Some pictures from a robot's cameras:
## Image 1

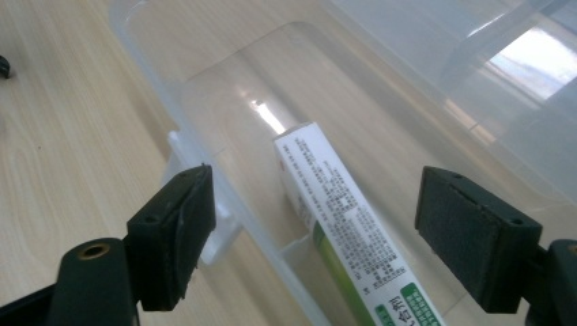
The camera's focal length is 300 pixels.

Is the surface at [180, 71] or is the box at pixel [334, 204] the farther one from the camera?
the surface at [180, 71]
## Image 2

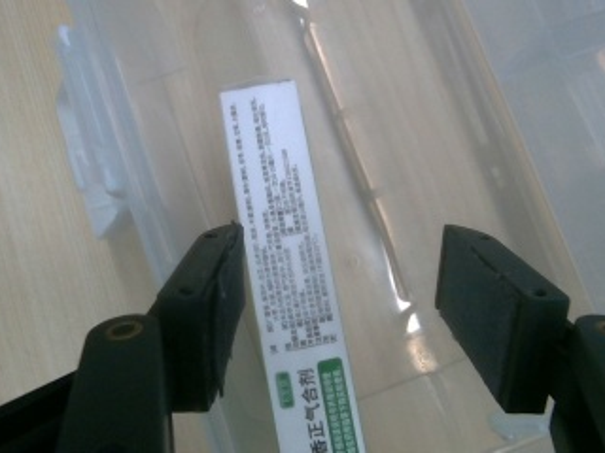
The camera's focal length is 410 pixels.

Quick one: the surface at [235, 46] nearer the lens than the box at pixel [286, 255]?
no
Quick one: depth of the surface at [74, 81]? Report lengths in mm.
about 138 millimeters
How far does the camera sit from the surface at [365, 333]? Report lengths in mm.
about 226 millimeters
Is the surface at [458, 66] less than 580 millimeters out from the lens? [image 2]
yes
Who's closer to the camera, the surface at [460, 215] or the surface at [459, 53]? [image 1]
the surface at [460, 215]
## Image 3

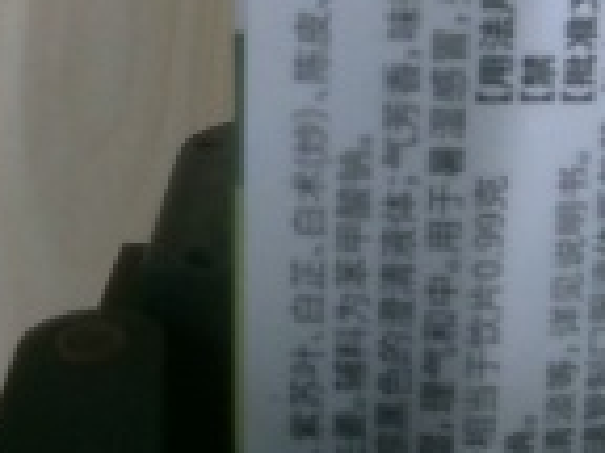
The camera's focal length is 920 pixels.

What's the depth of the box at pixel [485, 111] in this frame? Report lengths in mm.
about 61 millimeters
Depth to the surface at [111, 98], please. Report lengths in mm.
about 164 millimeters
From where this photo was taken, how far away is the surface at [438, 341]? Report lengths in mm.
about 65 millimeters
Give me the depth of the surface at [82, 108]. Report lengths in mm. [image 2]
about 137 millimeters
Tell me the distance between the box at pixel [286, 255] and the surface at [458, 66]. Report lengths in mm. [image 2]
about 179 millimeters
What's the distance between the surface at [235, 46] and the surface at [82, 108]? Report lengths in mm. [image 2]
about 129 millimeters
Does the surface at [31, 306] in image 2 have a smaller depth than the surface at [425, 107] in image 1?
yes
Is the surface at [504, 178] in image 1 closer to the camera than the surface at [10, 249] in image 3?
no
